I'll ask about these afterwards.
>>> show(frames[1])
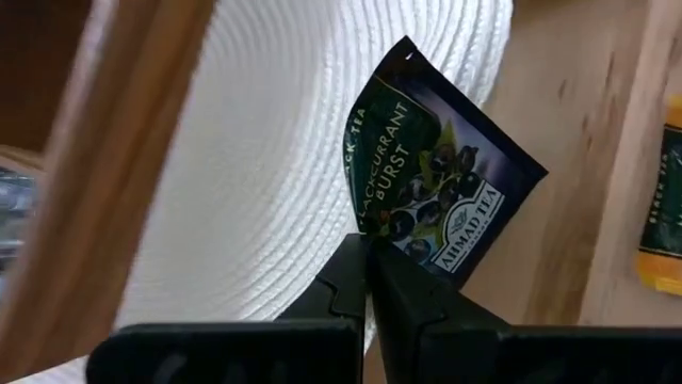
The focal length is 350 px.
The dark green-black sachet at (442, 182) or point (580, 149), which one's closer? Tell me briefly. I'd say the dark green-black sachet at (442, 182).
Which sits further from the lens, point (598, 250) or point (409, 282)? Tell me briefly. Point (598, 250) is deeper.
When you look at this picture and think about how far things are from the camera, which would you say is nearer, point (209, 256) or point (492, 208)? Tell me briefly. Point (492, 208) is closer.
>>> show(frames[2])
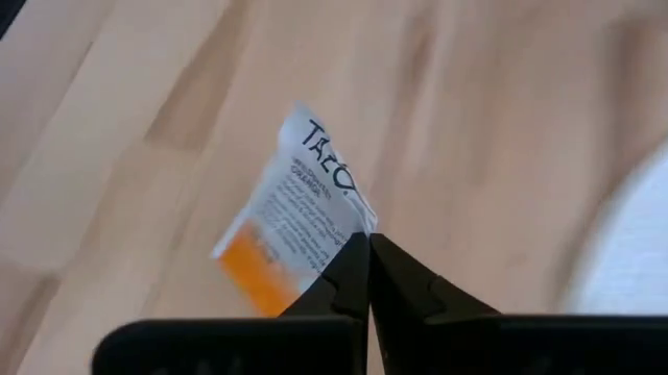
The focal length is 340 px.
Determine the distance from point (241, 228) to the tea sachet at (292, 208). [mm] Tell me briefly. Somewhere around 30 mm.
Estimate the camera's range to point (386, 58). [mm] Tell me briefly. Depth: 175 mm.
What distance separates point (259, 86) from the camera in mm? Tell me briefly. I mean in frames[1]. Estimated at 168 mm.
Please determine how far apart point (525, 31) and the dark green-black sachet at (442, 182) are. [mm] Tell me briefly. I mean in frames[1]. Roughly 80 mm.
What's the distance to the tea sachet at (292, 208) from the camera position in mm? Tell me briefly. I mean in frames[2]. 129 mm.
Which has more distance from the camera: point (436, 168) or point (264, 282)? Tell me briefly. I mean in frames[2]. Point (436, 168).
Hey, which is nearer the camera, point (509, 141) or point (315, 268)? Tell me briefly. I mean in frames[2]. It looks like point (315, 268) is nearer.
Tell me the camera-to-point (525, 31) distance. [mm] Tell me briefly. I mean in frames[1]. About 136 mm from the camera.
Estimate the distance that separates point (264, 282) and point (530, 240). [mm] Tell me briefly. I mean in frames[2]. roughly 115 mm
